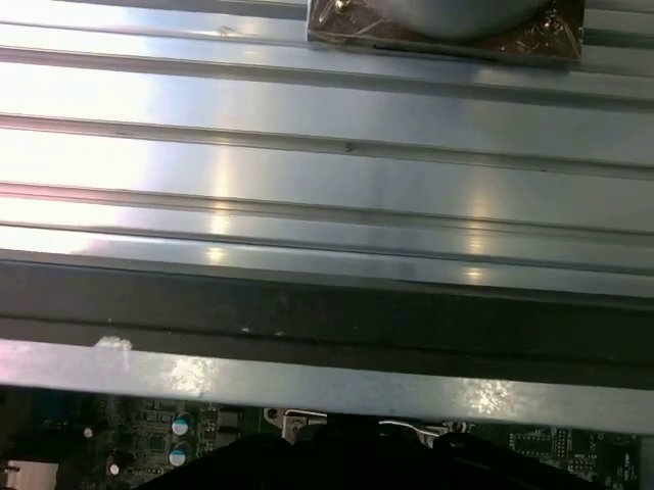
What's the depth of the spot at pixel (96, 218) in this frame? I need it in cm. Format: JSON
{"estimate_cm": 23.2}

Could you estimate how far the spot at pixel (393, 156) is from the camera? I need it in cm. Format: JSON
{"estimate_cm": 23.8}

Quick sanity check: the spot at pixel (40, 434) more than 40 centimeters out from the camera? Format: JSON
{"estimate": false}

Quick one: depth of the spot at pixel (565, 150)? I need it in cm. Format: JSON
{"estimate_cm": 23.6}

